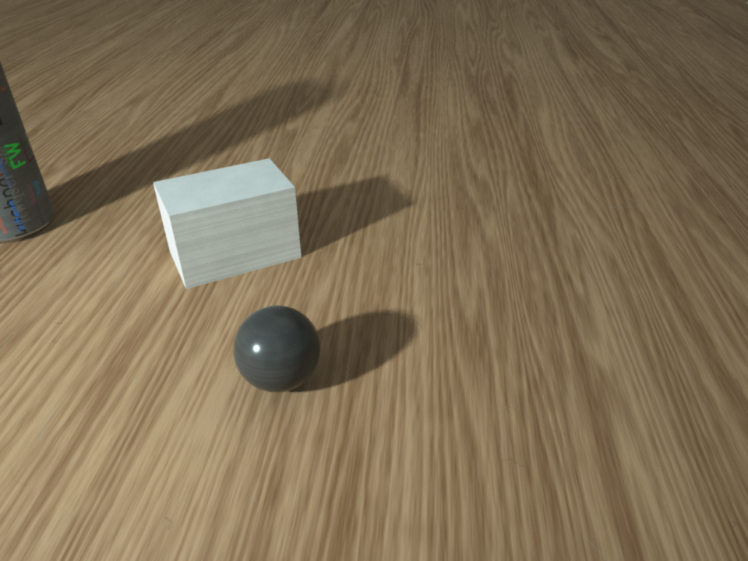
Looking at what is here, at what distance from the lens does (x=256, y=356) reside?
0.842 feet

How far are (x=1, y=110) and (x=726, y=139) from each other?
1.808 ft

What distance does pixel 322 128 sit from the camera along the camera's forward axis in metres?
0.544

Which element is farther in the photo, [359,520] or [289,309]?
[289,309]

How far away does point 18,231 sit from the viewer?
383mm

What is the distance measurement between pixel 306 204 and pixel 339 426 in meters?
0.205

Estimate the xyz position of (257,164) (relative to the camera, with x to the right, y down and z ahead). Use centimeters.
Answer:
(-7.2, -7.1, 36.9)

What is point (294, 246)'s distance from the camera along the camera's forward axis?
366 millimetres

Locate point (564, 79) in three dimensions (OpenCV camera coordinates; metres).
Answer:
(0.209, -0.221, 0.655)

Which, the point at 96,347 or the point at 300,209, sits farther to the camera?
the point at 300,209

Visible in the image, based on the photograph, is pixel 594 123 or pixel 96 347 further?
pixel 594 123

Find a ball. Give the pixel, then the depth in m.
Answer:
(276,348), 0.256 m

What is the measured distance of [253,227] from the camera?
0.346 m

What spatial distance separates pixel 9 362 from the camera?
298mm

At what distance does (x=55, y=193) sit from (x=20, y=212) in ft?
0.224

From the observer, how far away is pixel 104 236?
0.394 meters

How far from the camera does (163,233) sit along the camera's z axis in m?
0.397

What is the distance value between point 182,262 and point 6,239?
136 millimetres
